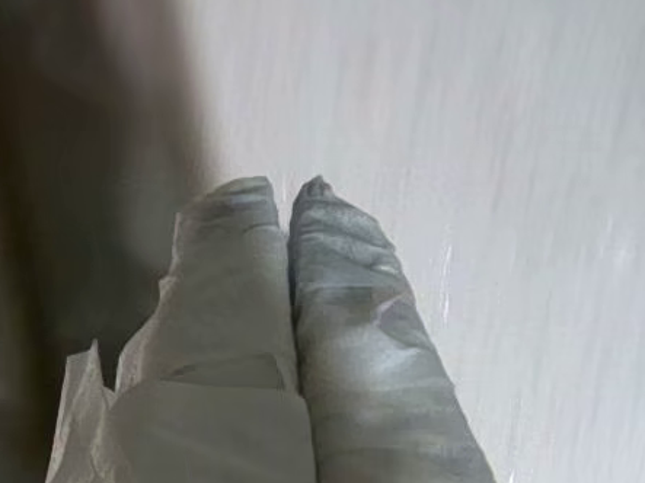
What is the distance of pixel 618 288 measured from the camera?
304 millimetres

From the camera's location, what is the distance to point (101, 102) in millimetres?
290

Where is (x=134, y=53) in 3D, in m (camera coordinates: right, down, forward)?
(-0.054, -0.054, 0.265)

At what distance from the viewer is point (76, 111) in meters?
0.309

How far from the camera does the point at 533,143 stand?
29.4 centimetres

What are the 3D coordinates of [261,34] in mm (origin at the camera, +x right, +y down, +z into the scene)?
(-17, -55, 252)

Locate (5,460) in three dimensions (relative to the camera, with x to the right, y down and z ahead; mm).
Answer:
(-140, 97, 398)

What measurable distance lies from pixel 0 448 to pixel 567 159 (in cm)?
26.3

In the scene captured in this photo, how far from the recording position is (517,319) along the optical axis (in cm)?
28.5

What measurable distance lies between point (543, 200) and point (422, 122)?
0.155 feet

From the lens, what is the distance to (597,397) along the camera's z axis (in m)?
0.298

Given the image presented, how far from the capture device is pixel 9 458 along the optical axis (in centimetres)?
40.0

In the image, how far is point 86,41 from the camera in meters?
0.293

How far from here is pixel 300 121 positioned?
0.255 metres
